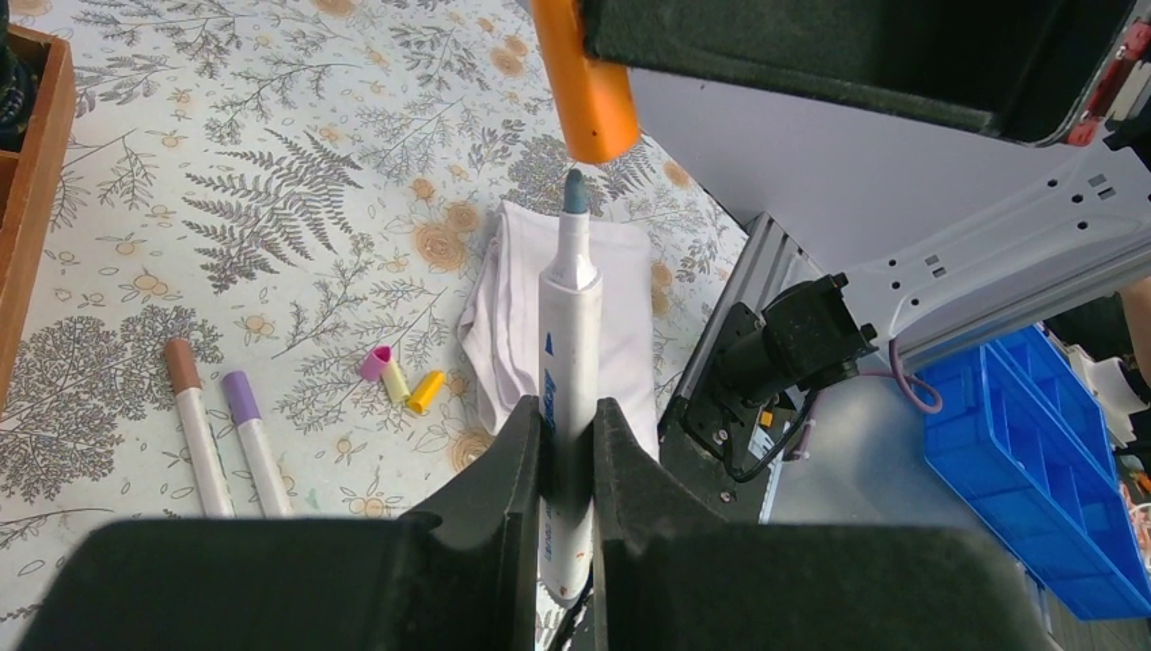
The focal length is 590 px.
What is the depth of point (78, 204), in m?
0.331
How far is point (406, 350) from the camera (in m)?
0.405
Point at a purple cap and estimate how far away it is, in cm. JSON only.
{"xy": [238, 389], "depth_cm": 32.6}
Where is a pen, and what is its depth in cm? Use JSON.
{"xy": [178, 349], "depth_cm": 31.6}
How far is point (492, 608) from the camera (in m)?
0.054
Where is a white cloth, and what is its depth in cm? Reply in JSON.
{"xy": [497, 331], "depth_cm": 43.2}
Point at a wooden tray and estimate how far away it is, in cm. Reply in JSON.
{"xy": [30, 168], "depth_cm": 28.2}
